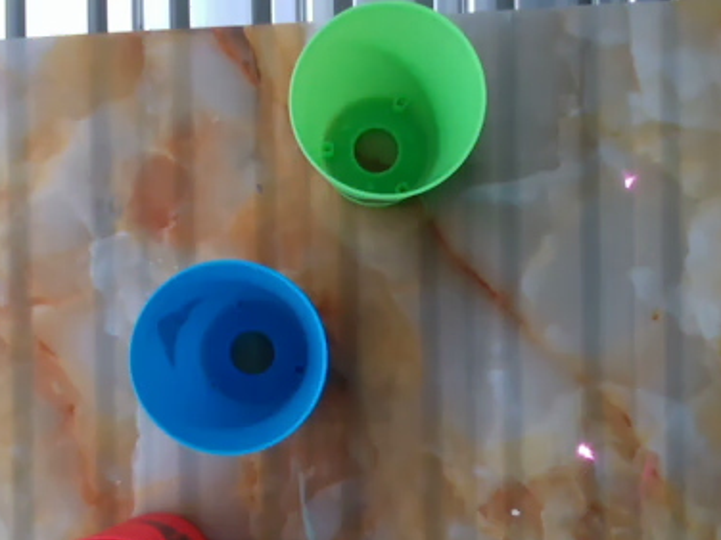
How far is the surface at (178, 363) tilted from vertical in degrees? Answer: about 14°
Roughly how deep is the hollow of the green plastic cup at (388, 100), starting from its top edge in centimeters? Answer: about 9.0 centimetres
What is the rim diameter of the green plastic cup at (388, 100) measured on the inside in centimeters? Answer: about 6.7 centimetres
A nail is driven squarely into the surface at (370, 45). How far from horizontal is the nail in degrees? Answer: about 4°
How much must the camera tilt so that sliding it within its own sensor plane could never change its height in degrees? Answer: about 5°
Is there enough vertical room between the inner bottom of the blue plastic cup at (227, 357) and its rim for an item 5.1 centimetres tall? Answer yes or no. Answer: yes
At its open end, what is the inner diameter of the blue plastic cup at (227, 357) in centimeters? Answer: about 6.9 centimetres
